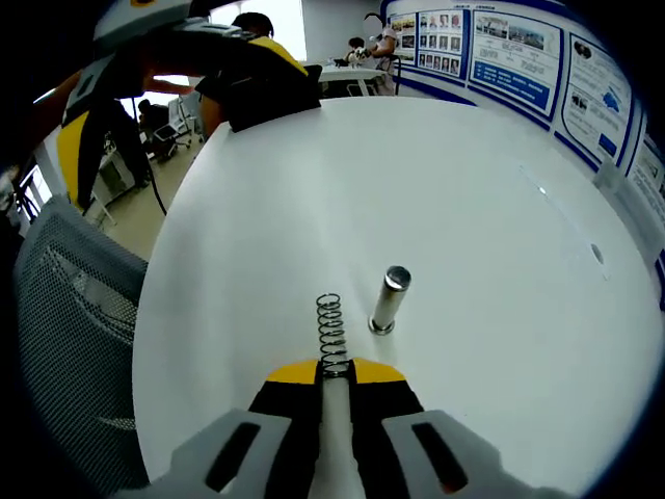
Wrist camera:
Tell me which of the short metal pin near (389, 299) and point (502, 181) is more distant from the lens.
The farther one is point (502, 181).

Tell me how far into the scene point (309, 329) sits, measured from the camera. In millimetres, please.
About 136 millimetres from the camera.

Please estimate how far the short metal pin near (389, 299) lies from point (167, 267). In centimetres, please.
About 21.1 centimetres apart.

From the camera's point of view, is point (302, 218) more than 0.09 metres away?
yes

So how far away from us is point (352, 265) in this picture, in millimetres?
I'd estimate 165 millimetres.

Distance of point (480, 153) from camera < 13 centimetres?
no

